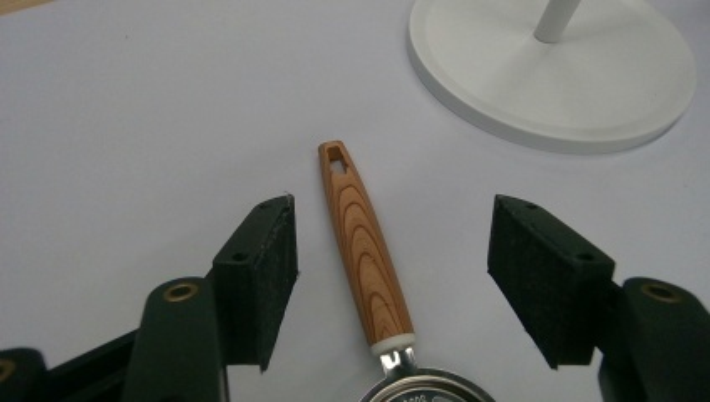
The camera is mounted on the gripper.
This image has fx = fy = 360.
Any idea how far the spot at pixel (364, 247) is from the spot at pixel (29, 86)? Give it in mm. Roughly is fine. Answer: 269 mm
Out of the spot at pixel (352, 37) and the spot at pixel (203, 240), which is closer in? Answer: the spot at pixel (203, 240)
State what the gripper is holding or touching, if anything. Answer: The gripper is open and isn't holding anything.
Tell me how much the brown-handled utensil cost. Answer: Can't tell from the photo.
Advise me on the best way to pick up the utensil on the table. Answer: Grip it around the handle.
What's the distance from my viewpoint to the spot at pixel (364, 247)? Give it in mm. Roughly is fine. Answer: 178 mm
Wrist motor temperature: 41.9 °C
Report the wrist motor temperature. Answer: 41.9 °C
